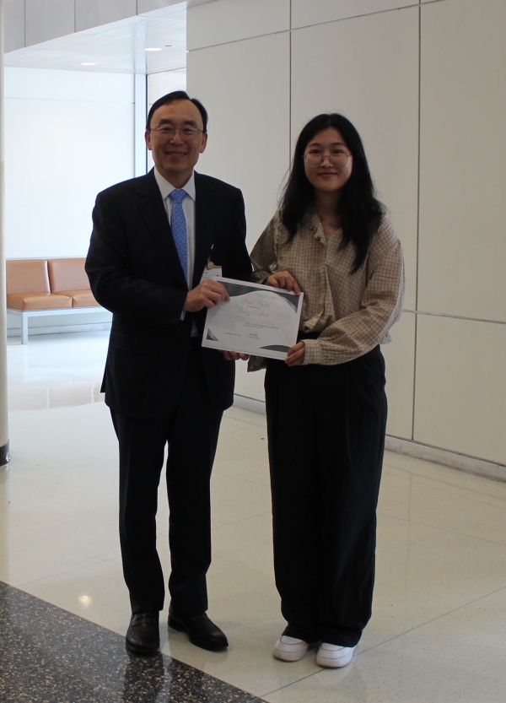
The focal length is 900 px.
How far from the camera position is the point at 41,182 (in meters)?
11.2

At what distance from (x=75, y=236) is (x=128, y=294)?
8970mm

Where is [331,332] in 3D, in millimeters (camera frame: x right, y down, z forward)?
(255, -60, 2910)

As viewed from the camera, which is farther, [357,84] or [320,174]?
[357,84]

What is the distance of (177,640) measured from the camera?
129 inches

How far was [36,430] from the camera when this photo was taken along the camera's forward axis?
643 centimetres

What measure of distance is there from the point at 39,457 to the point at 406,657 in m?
3.19

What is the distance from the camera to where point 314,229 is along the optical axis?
3021 mm

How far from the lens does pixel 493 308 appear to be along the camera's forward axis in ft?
17.6

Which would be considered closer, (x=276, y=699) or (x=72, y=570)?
(x=276, y=699)

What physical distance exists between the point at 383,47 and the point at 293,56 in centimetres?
89

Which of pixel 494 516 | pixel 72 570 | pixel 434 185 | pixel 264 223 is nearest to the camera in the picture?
pixel 72 570

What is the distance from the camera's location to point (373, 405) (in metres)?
3.02

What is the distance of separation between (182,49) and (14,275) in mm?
3350

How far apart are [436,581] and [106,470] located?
231 centimetres

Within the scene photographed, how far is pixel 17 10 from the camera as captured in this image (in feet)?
33.1

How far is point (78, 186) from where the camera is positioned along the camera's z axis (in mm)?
11523

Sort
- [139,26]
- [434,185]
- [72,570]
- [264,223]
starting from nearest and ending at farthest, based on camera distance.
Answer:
[72,570]
[434,185]
[264,223]
[139,26]

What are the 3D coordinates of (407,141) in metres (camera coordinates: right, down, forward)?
(0.98, -1.34, 5.73)

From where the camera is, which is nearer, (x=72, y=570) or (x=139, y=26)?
(x=72, y=570)

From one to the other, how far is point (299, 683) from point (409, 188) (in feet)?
11.8

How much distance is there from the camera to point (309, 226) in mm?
3037

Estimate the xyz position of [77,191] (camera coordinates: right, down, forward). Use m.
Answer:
(-2.25, -2.05, 11.52)
